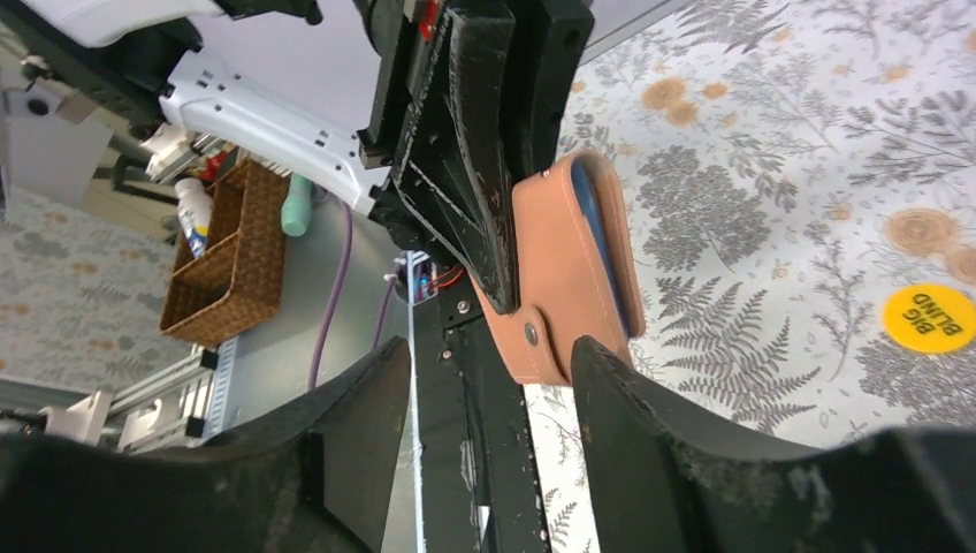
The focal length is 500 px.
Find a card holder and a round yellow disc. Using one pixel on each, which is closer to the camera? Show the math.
Card holder: pixel (566, 282), depth ≈ 18.9 cm
Round yellow disc: pixel (930, 320), depth ≈ 33.1 cm
Comparison: 18.9 < 33.1
Answer: card holder
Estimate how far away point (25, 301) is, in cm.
169.3
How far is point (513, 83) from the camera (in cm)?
19.6
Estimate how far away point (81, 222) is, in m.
1.933
